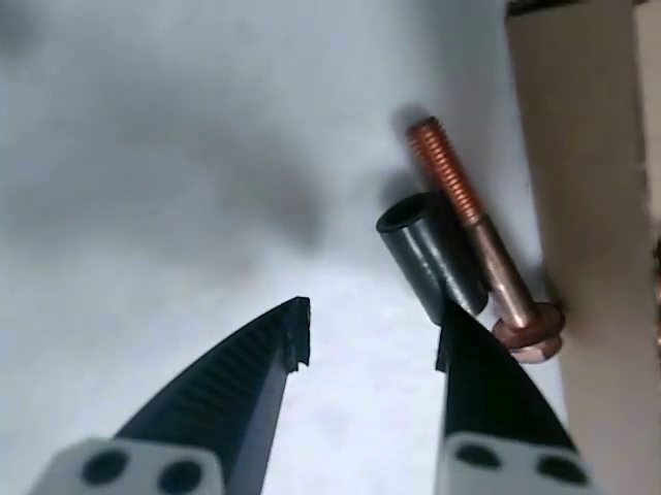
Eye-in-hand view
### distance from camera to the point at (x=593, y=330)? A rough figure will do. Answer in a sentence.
The point at (x=593, y=330) lies at roughly 13 centimetres from the camera.

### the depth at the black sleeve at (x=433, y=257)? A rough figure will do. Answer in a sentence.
The estimated depth of the black sleeve at (x=433, y=257) from the camera is 12 centimetres.

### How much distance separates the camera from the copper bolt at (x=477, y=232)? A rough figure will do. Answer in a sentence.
The copper bolt at (x=477, y=232) sits 13 centimetres from the camera.

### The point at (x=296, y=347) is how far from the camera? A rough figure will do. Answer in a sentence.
From where the picture was taken, the point at (x=296, y=347) is about 12 centimetres away.

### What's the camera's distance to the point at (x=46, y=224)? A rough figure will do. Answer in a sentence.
From the lens, the point at (x=46, y=224) is about 13 centimetres away.

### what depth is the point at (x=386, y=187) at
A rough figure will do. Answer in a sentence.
Along the camera's viewing axis, the point at (x=386, y=187) is 13 centimetres out.

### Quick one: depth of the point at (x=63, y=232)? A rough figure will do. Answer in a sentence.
The camera depth at the point at (x=63, y=232) is 13 centimetres.

